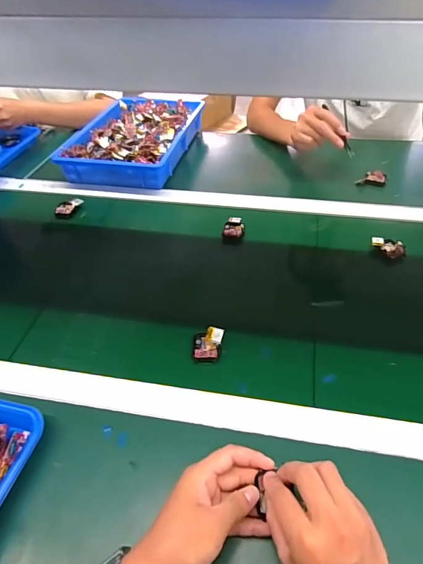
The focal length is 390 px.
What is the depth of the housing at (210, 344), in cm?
52.6
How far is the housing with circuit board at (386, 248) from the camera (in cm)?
66.9
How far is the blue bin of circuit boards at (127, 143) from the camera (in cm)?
92.5
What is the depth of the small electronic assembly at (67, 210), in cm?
77.8
